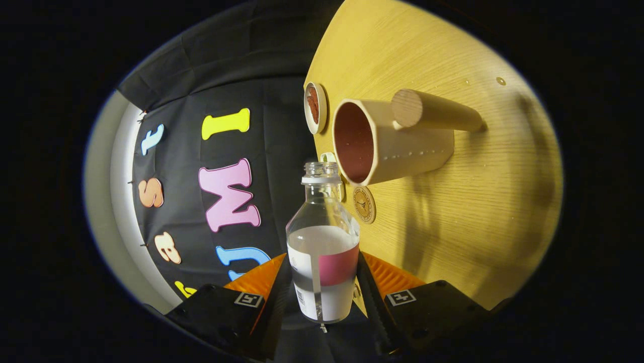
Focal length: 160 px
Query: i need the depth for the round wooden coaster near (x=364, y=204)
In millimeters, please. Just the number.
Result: 313
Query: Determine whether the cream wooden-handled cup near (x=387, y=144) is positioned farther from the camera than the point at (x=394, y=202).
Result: No
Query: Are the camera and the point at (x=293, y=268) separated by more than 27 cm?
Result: No
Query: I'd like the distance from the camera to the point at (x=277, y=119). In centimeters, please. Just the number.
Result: 74.6
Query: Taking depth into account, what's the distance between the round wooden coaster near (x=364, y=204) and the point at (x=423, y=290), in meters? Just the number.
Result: 0.251
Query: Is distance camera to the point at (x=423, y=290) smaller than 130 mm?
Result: Yes
